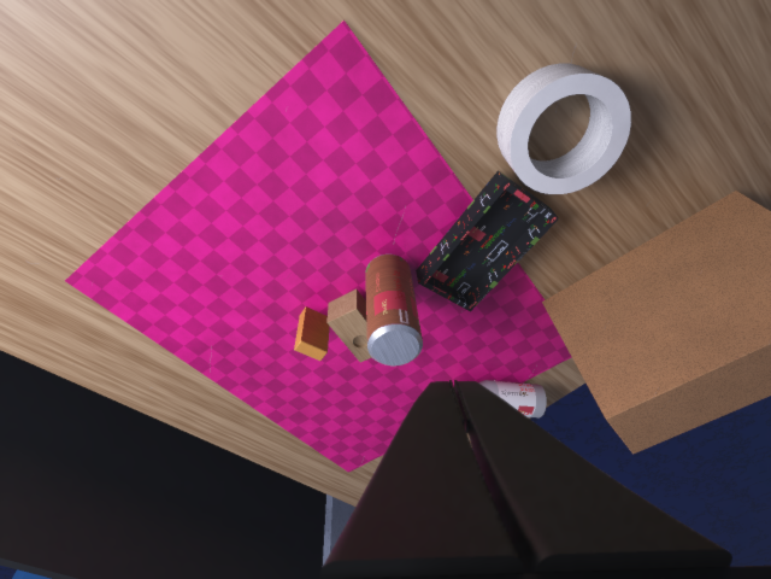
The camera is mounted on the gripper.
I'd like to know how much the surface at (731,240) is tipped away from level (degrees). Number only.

90

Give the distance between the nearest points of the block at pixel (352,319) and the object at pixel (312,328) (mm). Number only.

11

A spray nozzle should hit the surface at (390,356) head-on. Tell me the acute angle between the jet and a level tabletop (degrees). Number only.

90

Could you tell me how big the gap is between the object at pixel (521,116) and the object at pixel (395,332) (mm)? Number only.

153

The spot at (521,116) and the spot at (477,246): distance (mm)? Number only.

159

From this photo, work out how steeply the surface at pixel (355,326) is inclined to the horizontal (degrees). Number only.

0

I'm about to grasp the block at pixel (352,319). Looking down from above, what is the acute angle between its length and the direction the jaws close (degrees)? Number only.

59

